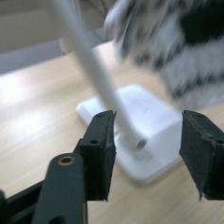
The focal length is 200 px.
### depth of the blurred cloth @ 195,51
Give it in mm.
about 174mm

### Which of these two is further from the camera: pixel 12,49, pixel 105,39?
pixel 105,39

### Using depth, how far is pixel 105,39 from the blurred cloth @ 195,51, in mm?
about 2340mm

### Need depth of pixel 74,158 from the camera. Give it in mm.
about 69mm

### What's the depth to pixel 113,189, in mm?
about 226mm

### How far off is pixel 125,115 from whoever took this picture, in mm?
about 184mm

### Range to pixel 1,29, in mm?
about 1425mm

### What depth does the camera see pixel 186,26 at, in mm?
about 156mm

